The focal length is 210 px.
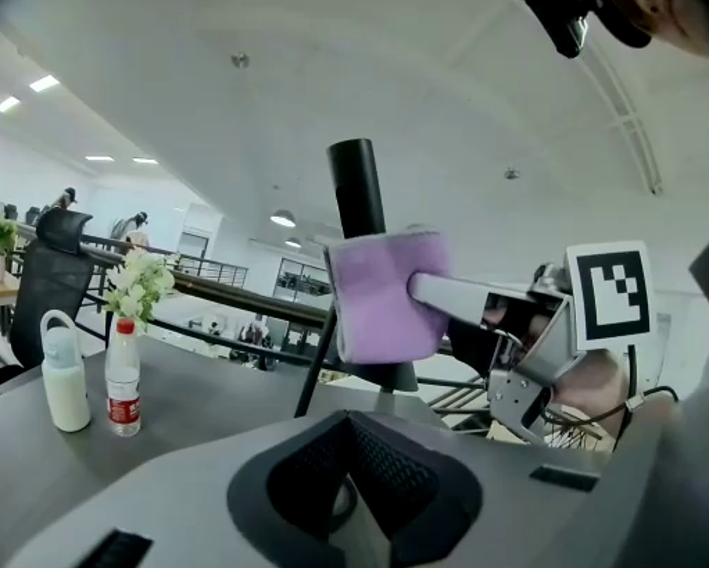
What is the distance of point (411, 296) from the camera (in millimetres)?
193

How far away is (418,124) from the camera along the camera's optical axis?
2.43 metres

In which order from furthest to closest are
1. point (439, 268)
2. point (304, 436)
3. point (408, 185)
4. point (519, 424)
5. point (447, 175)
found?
point (408, 185) > point (447, 175) > point (439, 268) > point (519, 424) > point (304, 436)

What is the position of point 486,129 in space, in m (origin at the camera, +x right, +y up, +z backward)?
(1.659, 1.992, -2.116)

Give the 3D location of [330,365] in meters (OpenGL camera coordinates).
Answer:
(-0.106, -0.369, -0.890)

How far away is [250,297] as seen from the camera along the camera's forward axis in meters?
0.79

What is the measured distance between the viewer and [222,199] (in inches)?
150.07

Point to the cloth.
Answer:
(383, 295)

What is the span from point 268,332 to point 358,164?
819.4 cm

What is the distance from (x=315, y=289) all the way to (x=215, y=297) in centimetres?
646.9

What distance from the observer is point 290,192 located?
4.61 metres

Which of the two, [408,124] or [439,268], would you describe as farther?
[408,124]

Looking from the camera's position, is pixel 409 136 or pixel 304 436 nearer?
pixel 304 436

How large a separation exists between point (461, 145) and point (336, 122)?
5.881 ft

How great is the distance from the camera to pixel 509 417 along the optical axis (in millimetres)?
118

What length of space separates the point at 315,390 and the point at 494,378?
690mm

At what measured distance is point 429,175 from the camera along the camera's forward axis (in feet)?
10.87

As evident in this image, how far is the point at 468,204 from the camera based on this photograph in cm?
367.7
